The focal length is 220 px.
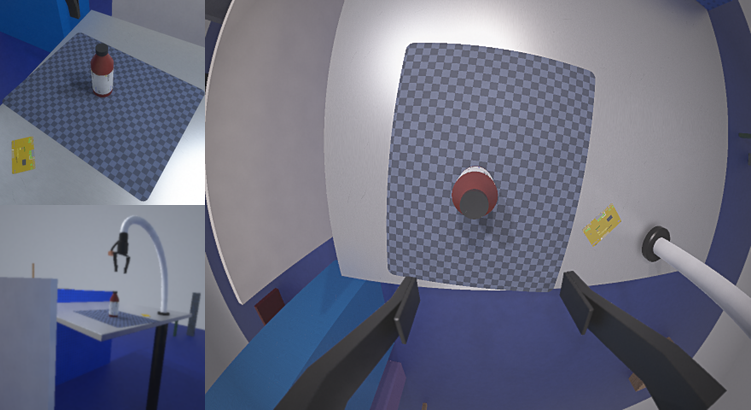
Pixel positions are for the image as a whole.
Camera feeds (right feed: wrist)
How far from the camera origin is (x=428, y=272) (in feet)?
1.40

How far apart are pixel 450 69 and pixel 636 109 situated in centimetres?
38.1

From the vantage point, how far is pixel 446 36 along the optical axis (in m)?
0.31

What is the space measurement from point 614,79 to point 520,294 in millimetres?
1429

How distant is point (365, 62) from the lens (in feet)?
1.05

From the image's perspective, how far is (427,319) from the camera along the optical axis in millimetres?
1509

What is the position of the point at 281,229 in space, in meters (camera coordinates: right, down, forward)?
(-0.518, 0.064, 0.415)

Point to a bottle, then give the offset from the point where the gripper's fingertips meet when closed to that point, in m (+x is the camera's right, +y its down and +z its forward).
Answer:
[475, 197], offset (-0.011, -0.056, 0.102)

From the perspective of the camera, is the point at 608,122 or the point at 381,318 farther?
the point at 608,122

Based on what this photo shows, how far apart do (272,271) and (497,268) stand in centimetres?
56.6

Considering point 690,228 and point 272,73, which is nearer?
point 272,73

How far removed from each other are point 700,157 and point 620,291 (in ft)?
4.99

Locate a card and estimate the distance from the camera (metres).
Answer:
(602, 225), 0.402 metres

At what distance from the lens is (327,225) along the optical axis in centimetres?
63.4

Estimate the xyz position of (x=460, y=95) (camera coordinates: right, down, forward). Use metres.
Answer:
(-0.030, -0.186, 0.344)

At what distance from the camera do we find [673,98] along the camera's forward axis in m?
0.33

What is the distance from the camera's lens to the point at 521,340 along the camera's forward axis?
157.4cm

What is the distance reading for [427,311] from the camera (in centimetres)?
148.8
